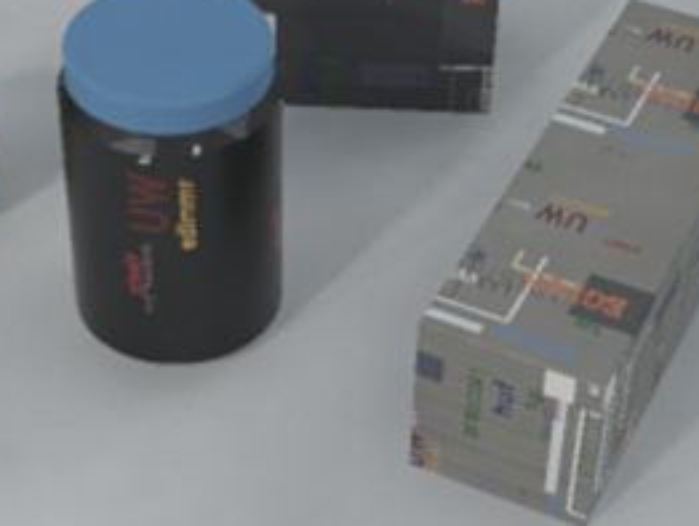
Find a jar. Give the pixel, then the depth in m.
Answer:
(174,169), 0.702 m

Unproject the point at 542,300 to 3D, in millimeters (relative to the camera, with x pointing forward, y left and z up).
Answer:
(703, -65, -12)

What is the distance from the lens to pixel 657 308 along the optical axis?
717 mm

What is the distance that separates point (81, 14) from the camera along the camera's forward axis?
72.2cm

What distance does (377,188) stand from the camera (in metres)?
0.851

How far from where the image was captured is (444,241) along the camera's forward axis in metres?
0.828

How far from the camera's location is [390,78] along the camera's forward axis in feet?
2.871

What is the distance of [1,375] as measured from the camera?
0.769 m

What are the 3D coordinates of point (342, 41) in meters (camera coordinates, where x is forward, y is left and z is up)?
(0.863, 0.003, 0.092)

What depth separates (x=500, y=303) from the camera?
0.702m

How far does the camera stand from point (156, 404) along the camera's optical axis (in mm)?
761
